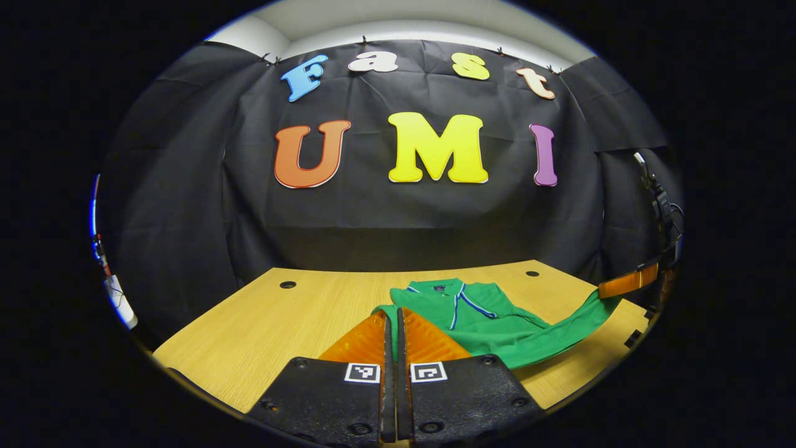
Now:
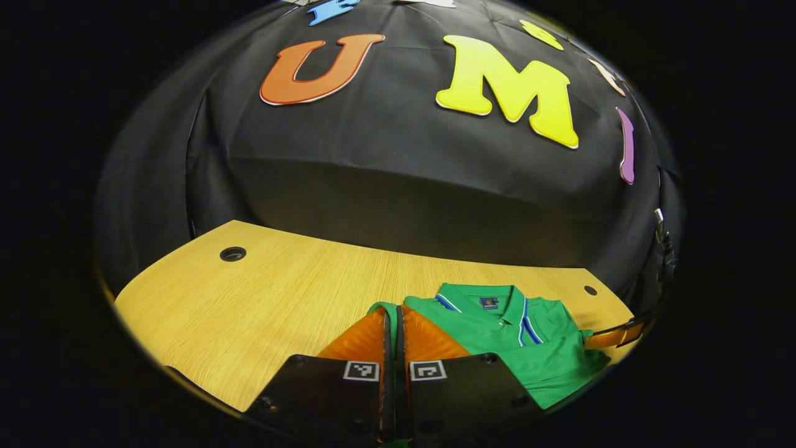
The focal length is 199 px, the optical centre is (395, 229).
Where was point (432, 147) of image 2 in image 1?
[391, 209]
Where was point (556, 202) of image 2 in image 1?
[479, 222]
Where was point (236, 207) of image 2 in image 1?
[272, 259]
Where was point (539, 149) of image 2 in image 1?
[457, 192]
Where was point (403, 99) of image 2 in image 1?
[369, 181]
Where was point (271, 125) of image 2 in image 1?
[292, 203]
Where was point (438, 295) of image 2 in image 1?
[408, 287]
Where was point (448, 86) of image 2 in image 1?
[394, 165]
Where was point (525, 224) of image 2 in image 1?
[461, 240]
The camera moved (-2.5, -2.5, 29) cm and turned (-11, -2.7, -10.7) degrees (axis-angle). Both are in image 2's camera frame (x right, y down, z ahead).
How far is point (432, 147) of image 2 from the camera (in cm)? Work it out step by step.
Match in image 1: (391, 209)
Lens distortion: too large to triangulate
Depth ≈ 32.7 cm
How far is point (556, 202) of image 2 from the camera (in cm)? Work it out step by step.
Match in image 1: (479, 222)
Lens distortion: too large to triangulate
Depth ≈ 33.2 cm
